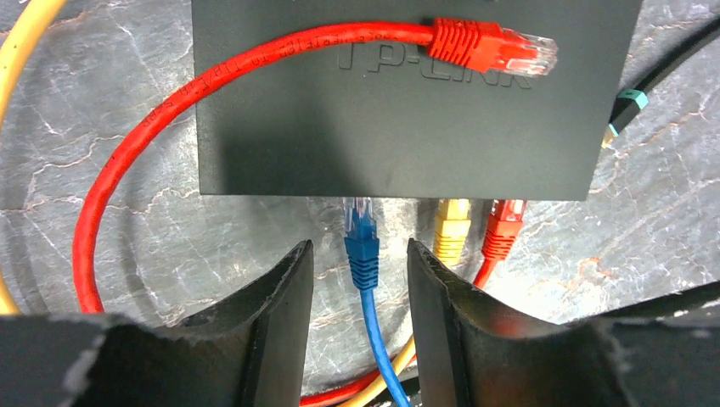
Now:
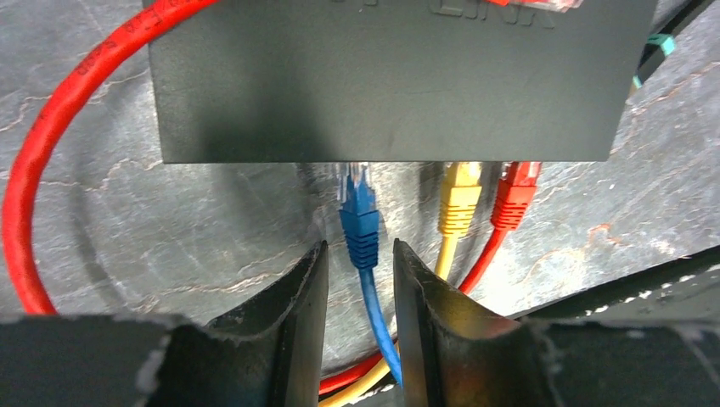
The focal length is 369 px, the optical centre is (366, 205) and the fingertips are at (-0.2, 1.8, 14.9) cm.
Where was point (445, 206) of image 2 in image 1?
[438, 237]
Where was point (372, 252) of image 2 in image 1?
[373, 275]
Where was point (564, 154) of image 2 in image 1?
[544, 194]
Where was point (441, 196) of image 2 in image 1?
[436, 227]
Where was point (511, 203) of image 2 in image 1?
[499, 235]
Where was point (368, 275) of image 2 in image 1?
[368, 296]
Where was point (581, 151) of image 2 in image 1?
[560, 191]
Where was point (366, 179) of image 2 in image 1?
[369, 211]
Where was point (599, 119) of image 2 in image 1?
[574, 164]
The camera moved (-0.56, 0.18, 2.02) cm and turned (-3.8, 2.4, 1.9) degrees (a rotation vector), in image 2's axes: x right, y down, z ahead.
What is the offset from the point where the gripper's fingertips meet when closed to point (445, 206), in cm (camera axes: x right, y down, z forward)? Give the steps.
Match in image 1: (438, 237)
Lens distortion: small
With the camera's turn undone = (438, 237) rotated by (3.8, -2.4, -1.9) degrees = (422, 210)
Disparity in x = 422 - 445 = -23 px
Pixels from centre = 422 - 366 = 56 px
Depth = (focal length * move right - pixels from centre * move ahead) / disparity = (369 * (-0.56) - 56 * 2.02) / (-23) = (-206.64 - 113.12) / (-23) = -319.76 / (-23) = 13.9 cm
Right of the camera = (x - centre x) * depth / focal length = (445 - 366) * 13.9 / 369 = 3.0 cm
Down from the camera = (y - centre y) * depth / focal length = (206 - 205) * 13.9 / 369 = 0.0 cm
From the fingertips = (right, down, depth) - fingertips = (3.0, 0.0, 13.9) - (-0.2, 1.8, 14.9) = (3.2, -1.8, -1.0) cm
Would closing now pinch that exact spot? no
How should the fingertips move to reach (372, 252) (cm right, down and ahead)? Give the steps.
Match in image 1: (373, 275)
Lens distortion: small
With the camera's turn undone = (373, 275) rotated by (3.8, -2.4, -1.9) degrees = (359, 250)
Disparity in x = 359 - 372 = -13 px
Pixels from centre = 359 - 366 = -7 px
Depth = (focal length * move right - pixels from centre * move ahead) / disparity = (369 * (-0.56) - (-7) * 2.02) / (-13) = (-206.64 - (-14.14)) / (-13) = -192.5 / (-13) = 14.8 cm
Right of the camera = (x - centre x) * depth / focal length = (372 - 366) * 14.8 / 369 = 0.2 cm
Down from the camera = (y - centre y) * depth / focal length = (252 - 205) * 14.8 / 369 = 1.9 cm
From the fingertips = (right, down, depth) - fingertips = (0.2, 1.9, 14.8) - (-0.2, 1.8, 14.9) = (0.4, 0.1, -0.1) cm
Would closing now pinch that exact spot? yes
